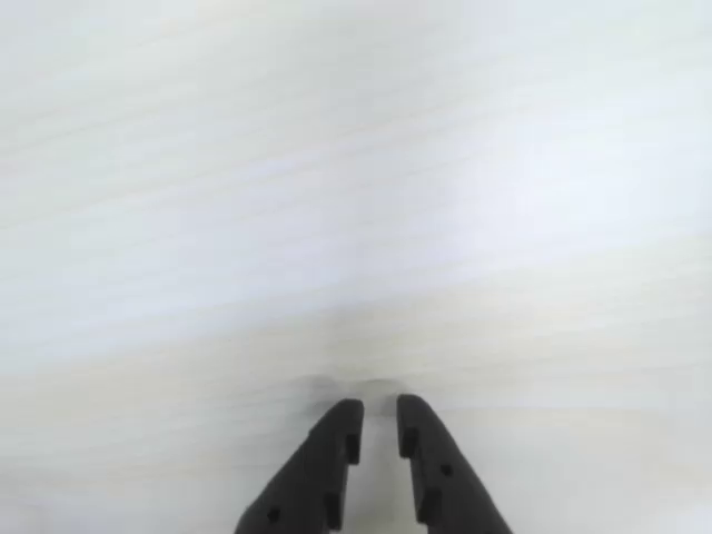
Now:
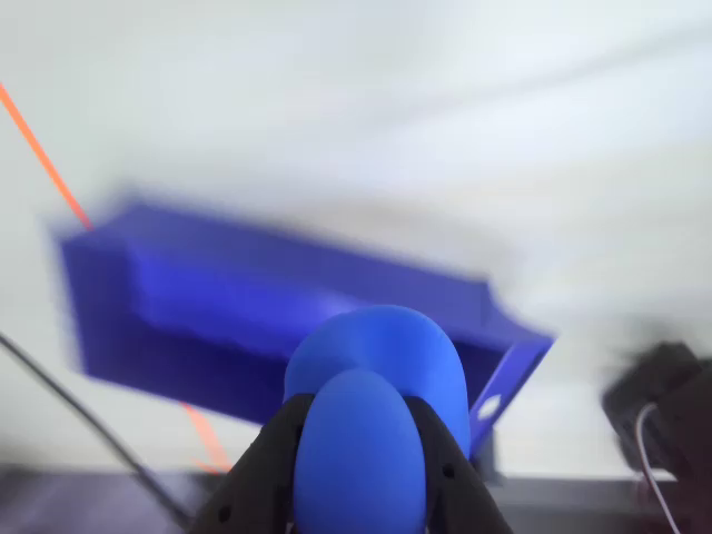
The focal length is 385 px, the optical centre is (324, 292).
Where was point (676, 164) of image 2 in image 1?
[318, 296]
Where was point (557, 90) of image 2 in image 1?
[142, 220]
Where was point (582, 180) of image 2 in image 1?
[202, 332]
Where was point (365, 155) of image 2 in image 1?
out of view
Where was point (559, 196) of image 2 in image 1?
[179, 356]
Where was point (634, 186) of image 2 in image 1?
[271, 334]
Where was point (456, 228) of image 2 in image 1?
[62, 412]
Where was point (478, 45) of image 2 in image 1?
[45, 178]
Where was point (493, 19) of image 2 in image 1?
[55, 148]
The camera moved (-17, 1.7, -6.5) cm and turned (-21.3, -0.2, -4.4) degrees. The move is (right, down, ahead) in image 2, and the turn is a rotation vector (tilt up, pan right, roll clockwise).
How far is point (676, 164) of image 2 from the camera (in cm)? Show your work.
Match in image 1: (318, 296)
Lens distortion: small
Without the rotation = (318, 296) rotated by (21.3, 0.2, 4.4) degrees = (324, 146)
Parallax in x = 324 - 676 = -352 px
Pixels from centre = 324 - 324 = 0 px
Depth = (focal length * move right - pixels from centre * move ahead) / parallax = (385 * (-17) - 0 * (-6.5)) / (-352) = (-6545 - 0) / (-352) = -6545 / (-352) = 18.6 cm
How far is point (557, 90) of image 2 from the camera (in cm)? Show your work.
Match in image 1: (142, 220)
Lens distortion: small
Without the rotation = (142, 220) rotated by (21.3, 0.2, 4.4) degrees = (127, 35)
Parallax in x = 127 - 557 = -430 px
Pixels from centre = 127 - 324 = -197 px
Depth = (focal length * move right - pixels from centre * move ahead) / parallax = (385 * (-17) - (-197) * (-6.5)) / (-430) = (-6545 - 1280.5) / (-430) = -7825.5 / (-430) = 18.2 cm
